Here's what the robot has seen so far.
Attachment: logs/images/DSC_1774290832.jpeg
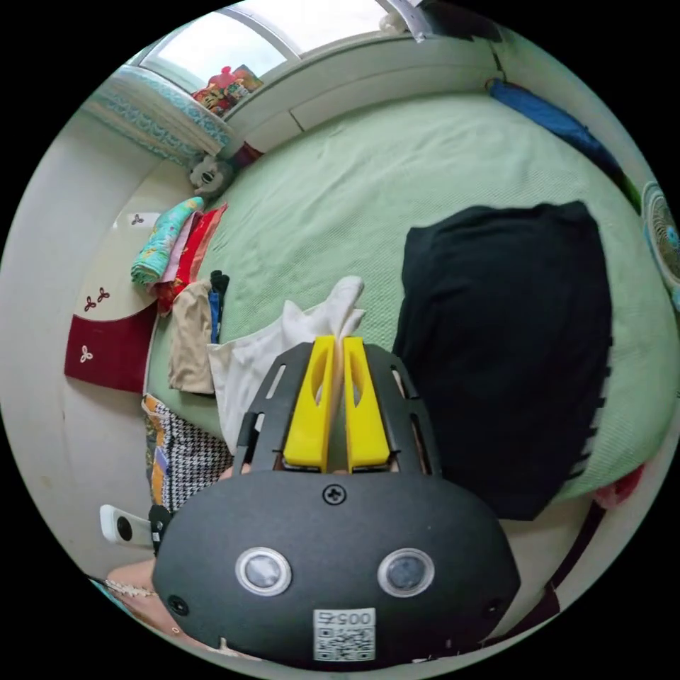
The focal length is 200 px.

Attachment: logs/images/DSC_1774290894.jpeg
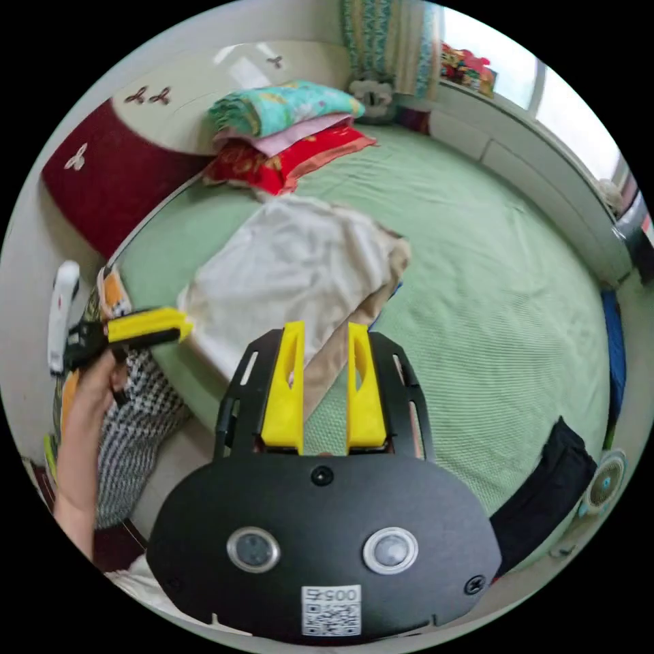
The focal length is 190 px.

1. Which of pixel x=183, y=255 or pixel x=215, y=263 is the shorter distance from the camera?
pixel x=215, y=263
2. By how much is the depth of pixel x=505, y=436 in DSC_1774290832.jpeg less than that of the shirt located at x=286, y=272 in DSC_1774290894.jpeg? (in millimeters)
121 mm
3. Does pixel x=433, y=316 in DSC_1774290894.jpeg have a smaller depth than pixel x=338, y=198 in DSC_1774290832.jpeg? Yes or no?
yes
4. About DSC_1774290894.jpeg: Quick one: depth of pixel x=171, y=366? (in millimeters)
326 mm
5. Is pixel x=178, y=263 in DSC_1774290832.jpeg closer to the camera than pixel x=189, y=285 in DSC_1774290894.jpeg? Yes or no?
no
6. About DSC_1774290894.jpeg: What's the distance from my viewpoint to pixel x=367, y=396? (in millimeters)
75 mm
